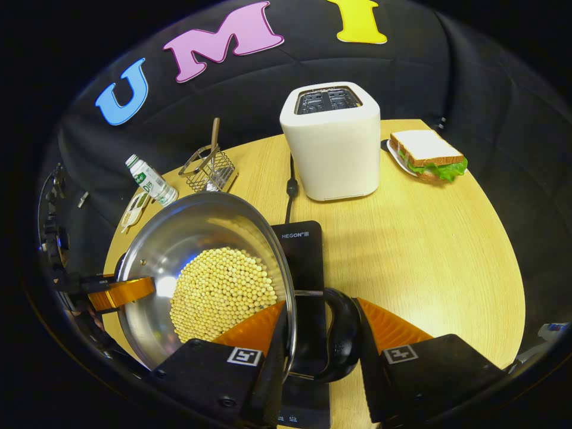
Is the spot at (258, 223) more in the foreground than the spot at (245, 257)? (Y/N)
Y
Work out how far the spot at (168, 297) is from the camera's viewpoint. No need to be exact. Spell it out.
two hundred twenty-five millimetres
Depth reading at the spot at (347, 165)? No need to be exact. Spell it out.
two hundred twenty-nine millimetres
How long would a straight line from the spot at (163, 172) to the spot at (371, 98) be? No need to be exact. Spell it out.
eight hundred eighty-six millimetres
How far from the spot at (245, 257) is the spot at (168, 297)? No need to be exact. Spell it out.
one hundred fifty-six millimetres
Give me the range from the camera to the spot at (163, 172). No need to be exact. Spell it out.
seven hundred forty-eight millimetres
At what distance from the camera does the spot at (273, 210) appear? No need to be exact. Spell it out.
three hundred forty-six millimetres
